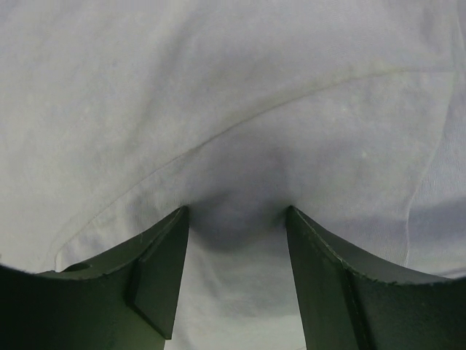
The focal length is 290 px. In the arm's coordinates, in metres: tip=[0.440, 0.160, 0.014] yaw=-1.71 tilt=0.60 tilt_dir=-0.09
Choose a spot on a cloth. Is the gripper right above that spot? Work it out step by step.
Cloth: pixel (238, 111)
Going straight down, the gripper lands at: (236, 213)
Error right in the picture: about 0.001 m
Error up in the picture: about 0.052 m
Picture right, in the arm's axes = (cos(yaw), sin(yaw)) = (cos(-1.71), sin(-1.71)) = (-0.139, -0.990)
Picture up, in the arm's axes = (-sin(yaw), cos(yaw)) = (0.990, -0.139)
Move = error right * picture right + error up * picture up = 0.001 * (-0.139, -0.990) + 0.052 * (0.990, -0.139) = (0.051, -0.008) m
New position = tip + move = (0.440, 0.160) + (0.051, -0.008) = (0.491, 0.152) m
Distance to move = sqrt(0.051^2 + (-0.008)^2) = 0.052 m
Lined up (within 0.02 m)? 0.052 >= 0.02, so no
